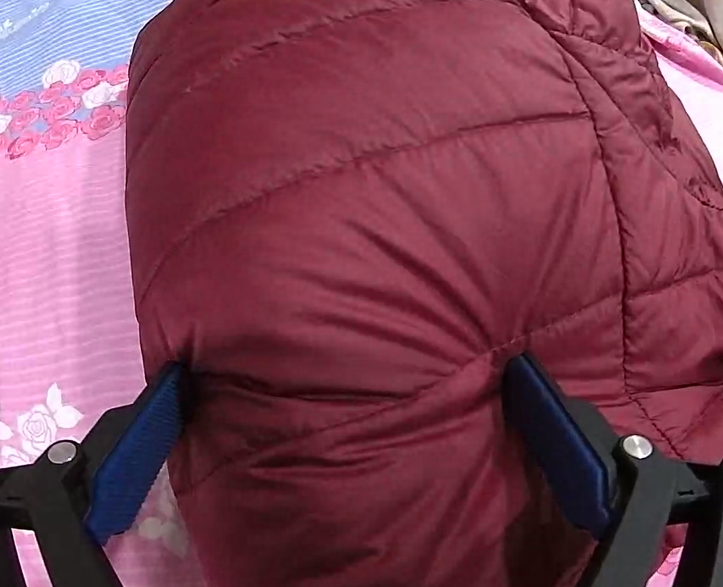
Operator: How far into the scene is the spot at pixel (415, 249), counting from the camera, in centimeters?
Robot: About 10.5 centimeters
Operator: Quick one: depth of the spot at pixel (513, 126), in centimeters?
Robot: About 11.4 centimeters
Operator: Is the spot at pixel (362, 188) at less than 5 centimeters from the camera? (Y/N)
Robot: N
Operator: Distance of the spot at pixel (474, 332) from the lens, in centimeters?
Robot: About 10.8 centimeters
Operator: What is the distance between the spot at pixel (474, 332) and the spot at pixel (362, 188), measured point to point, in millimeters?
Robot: About 47 millimeters
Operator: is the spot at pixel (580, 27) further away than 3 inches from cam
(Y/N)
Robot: Y
